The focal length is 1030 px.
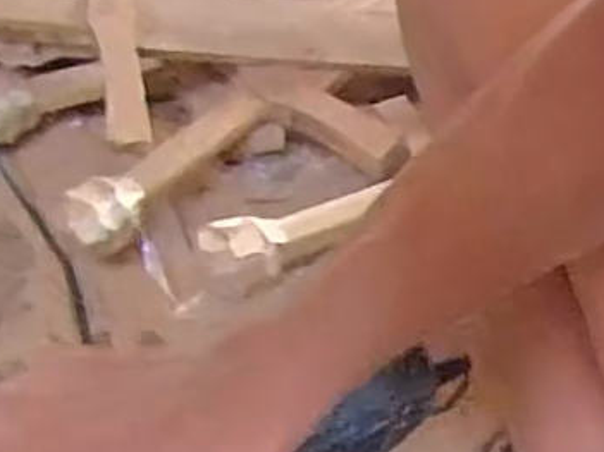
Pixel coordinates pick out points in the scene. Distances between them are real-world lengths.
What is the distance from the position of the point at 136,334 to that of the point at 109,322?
27 mm

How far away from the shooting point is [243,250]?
2.373ft

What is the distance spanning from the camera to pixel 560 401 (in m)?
0.43

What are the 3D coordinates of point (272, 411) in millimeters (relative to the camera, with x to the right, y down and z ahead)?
(-10, 62, 348)

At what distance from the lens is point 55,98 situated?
0.93m

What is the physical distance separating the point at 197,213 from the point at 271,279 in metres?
0.15

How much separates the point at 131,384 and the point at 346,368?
75 mm

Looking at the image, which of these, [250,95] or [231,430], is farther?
[250,95]

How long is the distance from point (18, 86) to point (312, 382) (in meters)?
0.63

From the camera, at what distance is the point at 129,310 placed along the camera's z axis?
2.681 ft

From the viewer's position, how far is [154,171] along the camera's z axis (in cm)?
84.0

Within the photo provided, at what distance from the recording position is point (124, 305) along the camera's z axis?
81.9cm

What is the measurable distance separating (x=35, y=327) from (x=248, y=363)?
509 mm

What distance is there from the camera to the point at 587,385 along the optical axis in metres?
0.43

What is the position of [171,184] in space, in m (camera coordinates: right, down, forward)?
(-0.105, -0.033, 0.845)

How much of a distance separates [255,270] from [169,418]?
38.5 centimetres

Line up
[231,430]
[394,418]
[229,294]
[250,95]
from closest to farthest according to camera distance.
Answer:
1. [231,430]
2. [394,418]
3. [229,294]
4. [250,95]

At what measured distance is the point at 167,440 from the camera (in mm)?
346

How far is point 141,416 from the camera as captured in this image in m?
0.35

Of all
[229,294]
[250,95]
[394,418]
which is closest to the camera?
[394,418]

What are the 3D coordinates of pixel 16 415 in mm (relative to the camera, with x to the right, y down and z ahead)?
(-96, 64, 355)

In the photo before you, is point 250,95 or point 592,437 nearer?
point 592,437

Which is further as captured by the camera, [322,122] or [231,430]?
[322,122]
